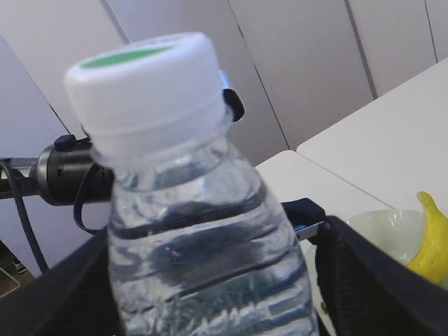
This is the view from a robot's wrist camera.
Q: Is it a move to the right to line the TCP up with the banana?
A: Yes
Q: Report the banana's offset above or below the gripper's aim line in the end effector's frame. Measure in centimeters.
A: Down 21.7 cm
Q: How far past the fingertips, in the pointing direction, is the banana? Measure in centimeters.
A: 22.0 cm
